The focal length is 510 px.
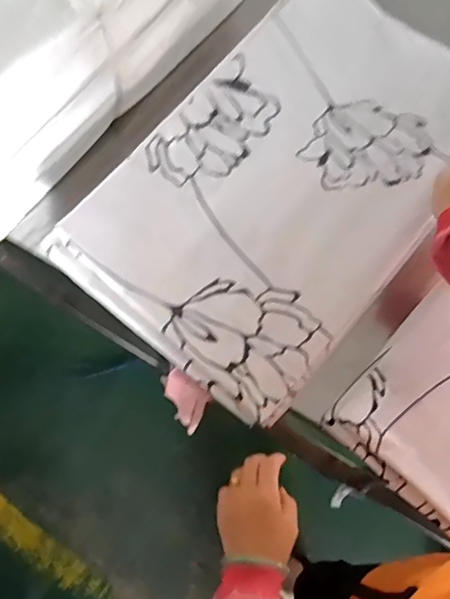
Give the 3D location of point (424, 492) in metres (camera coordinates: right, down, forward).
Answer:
(0.226, 0.221, 0.568)

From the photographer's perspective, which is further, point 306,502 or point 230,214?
point 306,502

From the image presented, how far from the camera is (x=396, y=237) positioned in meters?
0.65

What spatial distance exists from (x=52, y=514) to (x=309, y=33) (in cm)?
114.3

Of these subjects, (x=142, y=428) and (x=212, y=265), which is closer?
(x=212, y=265)

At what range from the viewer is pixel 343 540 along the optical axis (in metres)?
1.24

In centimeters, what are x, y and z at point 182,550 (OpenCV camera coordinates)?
(-11.7, 68.6, 130.4)

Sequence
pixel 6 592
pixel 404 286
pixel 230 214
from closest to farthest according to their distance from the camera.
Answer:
pixel 230 214 < pixel 404 286 < pixel 6 592

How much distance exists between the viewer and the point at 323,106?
0.73 m

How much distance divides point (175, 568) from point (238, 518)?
927mm

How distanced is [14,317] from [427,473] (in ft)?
4.00

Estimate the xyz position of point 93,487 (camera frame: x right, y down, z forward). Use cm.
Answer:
(-37.9, 54.1, 139.0)

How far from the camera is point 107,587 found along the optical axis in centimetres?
116.3

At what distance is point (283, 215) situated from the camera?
2.189 feet

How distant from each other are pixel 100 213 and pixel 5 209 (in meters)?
0.16

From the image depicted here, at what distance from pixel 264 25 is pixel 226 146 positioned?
6.71 inches

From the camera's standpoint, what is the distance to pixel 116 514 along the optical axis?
1305 mm

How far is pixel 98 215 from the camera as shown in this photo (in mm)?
621

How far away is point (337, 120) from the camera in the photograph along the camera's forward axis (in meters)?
0.71

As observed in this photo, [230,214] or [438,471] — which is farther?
[230,214]

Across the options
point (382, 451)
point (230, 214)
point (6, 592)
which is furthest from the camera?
point (6, 592)

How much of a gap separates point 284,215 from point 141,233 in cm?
17.7

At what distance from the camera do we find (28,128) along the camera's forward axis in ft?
2.20
